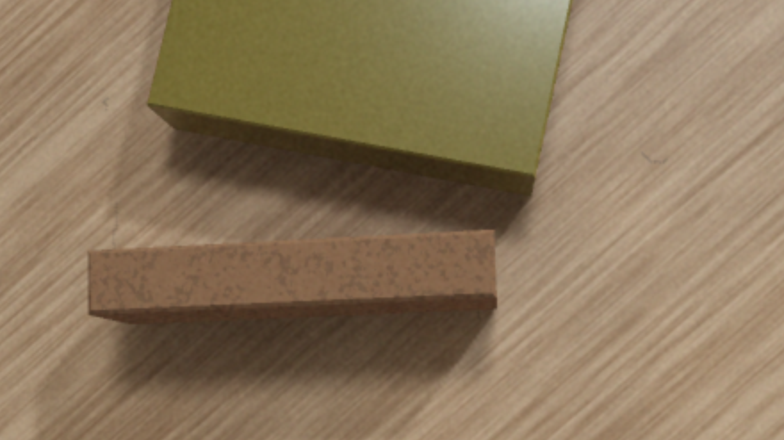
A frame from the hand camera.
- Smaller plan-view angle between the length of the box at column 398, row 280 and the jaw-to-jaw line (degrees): 2 deg
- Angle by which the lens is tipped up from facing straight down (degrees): 12 deg
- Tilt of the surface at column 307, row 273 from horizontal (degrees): 0 deg
